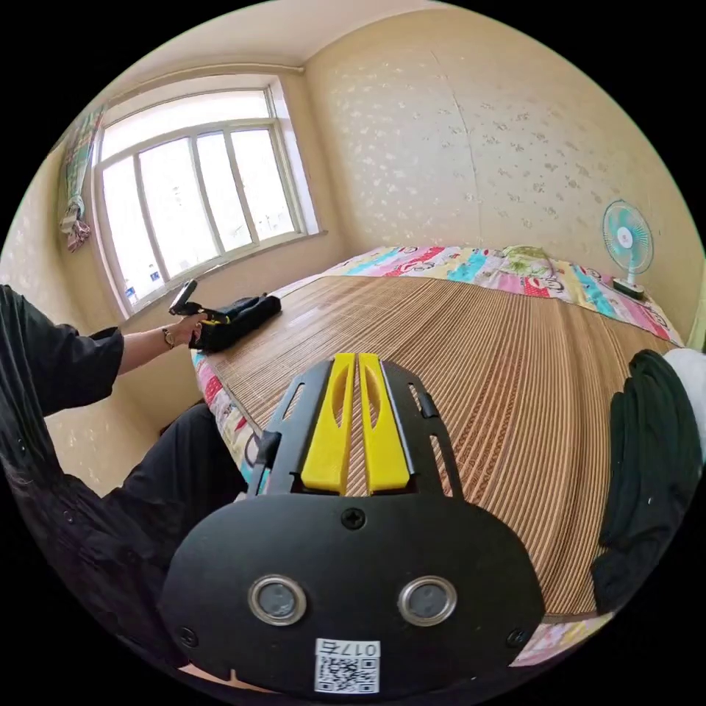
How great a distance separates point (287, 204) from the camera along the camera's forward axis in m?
1.765

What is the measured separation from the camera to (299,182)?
160.2cm

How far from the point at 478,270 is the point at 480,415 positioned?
98.2 cm

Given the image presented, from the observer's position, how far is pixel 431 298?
73.3 cm

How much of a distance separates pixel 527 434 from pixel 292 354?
1.997 ft

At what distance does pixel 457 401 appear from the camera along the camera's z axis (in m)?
0.359

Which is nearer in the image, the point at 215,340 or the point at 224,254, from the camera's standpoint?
the point at 215,340

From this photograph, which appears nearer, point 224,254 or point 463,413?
point 463,413

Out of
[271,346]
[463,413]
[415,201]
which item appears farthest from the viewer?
[415,201]

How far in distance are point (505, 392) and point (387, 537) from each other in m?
0.419

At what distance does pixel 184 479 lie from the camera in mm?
330

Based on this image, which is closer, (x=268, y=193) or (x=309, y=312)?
(x=309, y=312)

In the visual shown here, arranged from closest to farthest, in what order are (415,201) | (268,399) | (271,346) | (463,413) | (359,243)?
(463,413), (268,399), (271,346), (415,201), (359,243)

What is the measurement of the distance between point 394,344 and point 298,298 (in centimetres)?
73.6

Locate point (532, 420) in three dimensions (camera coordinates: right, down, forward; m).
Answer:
(0.322, 0.106, 0.278)

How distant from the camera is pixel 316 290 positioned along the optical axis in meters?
1.119

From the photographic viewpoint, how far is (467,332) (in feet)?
1.704

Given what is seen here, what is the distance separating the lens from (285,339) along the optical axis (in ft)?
2.304

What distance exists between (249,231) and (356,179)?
3.810ft

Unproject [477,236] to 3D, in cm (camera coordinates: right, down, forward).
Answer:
(97.2, -97.2, 126.9)

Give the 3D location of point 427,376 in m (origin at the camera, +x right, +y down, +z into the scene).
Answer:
(0.160, 0.032, 0.426)

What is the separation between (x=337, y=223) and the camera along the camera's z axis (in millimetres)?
2018

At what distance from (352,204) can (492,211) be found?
4.491 feet
